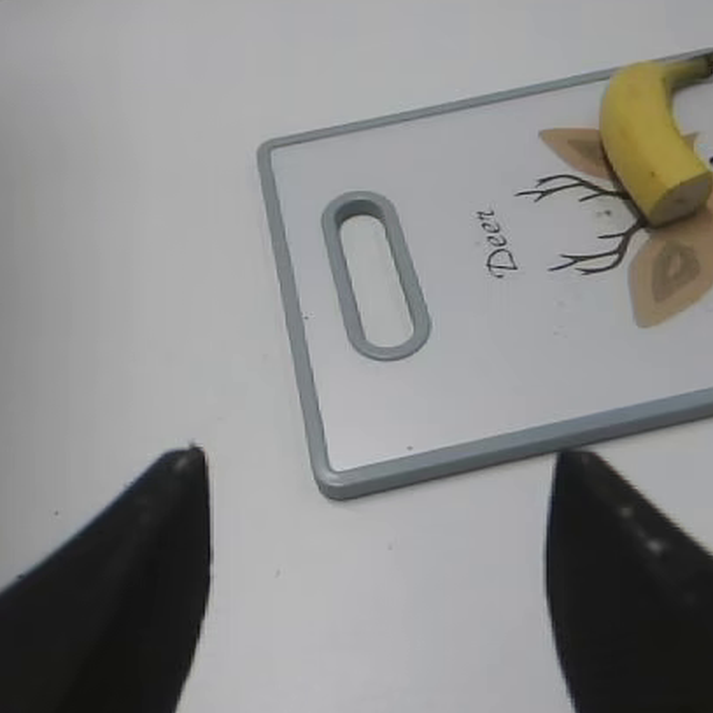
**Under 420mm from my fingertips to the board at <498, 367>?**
yes

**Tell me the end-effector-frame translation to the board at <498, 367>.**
right by 57mm, down by 99mm, forward by 250mm

